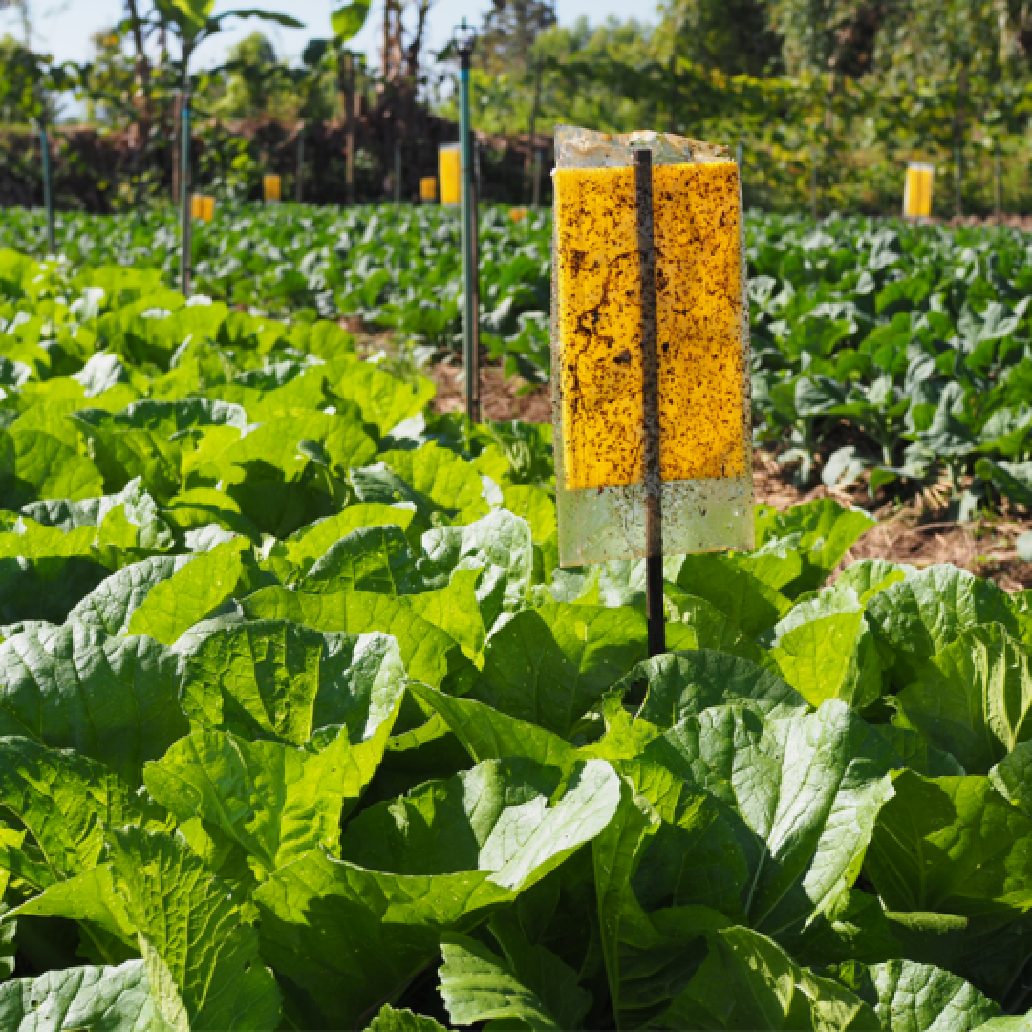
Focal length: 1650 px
Prompt: I'm about to grab the metal stake at (x=650, y=404). How wide is it (centimetres)? A rough figure will do.
Response: 1 cm.

Prompt: will need to grip the yellow trap on post at (x=679, y=348), how wide is it
(Unit: centimetres) A rough figure will do.
Response: 14 cm.

Prompt: Which of these two is further from the camera: the large green leaf at (x=421, y=876), the metal stake at (x=650, y=404)?
Response: The metal stake.

